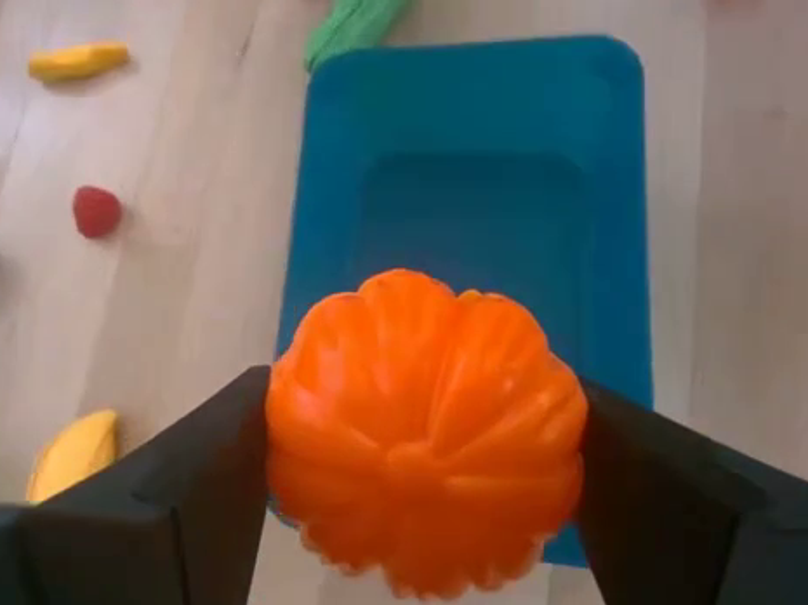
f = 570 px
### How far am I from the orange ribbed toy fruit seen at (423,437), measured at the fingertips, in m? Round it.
That's about 0.03 m.

